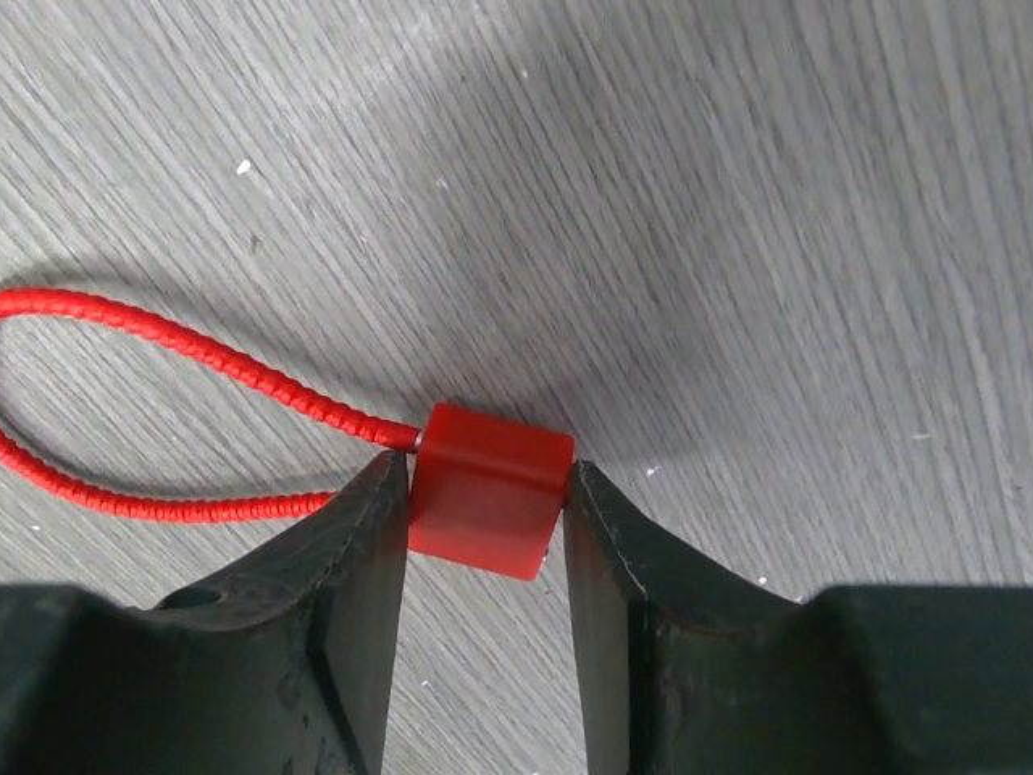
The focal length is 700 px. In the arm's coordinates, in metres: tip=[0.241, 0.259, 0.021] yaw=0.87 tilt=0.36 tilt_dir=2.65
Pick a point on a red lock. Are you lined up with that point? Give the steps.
Red lock: at (494, 464)
Going straight down, the gripper lands at: (486, 468)
Gap right in the image ≈ 0.002 m
Gap up in the image ≈ 0.007 m
Image right, in the arm's axes = (cos(yaw), sin(yaw)) = (cos(0.87), sin(0.87)) = (0.645, 0.764)
Image up, in the arm's axes = (-sin(yaw), cos(yaw)) = (-0.764, 0.645)
Move = gap right × image right + gap up × image up = 0.002 × (0.645, 0.764) + 0.007 × (-0.764, 0.645) = (-0.004, 0.006) m
New position = tip + move = (0.241, 0.259) + (-0.004, 0.006) = (0.237, 0.265) m
Distance to move = √((-0.004)² + 0.006²) = 0.007 m
Lined up (within 0.02 m)? 0.007 < 0.02, so yes
